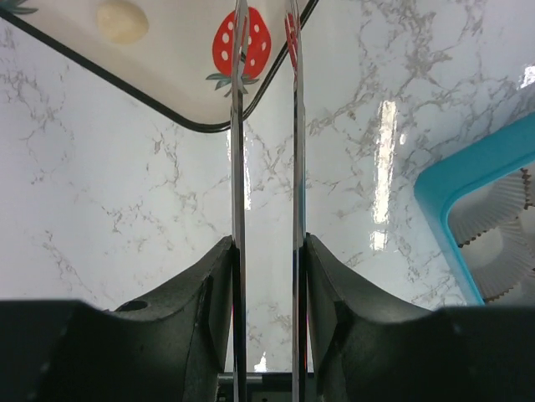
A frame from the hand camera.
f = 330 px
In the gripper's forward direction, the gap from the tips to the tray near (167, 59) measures 17cm.
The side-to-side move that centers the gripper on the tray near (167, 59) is 8cm to the left.
